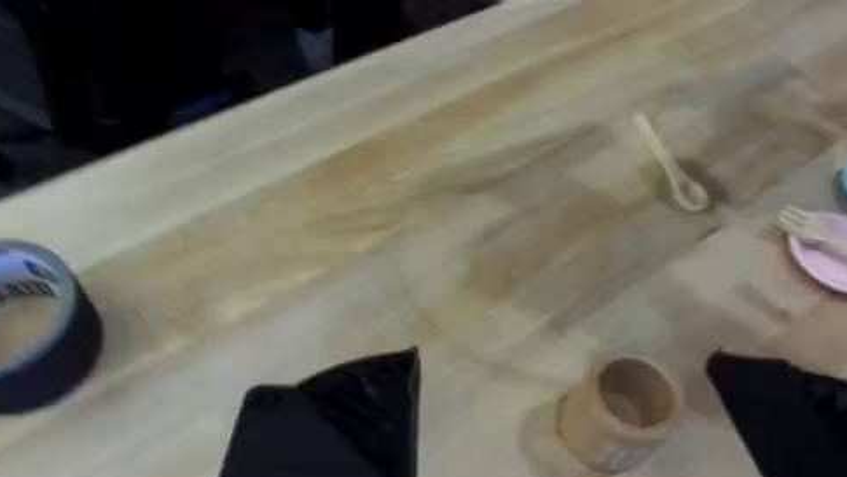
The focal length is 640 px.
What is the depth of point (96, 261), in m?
0.440
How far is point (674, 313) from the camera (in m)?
0.464
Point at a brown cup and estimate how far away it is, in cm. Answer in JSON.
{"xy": [620, 444], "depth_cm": 35.9}
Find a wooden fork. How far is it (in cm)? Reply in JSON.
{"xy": [798, 221], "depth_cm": 51.1}
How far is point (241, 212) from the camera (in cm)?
47.5
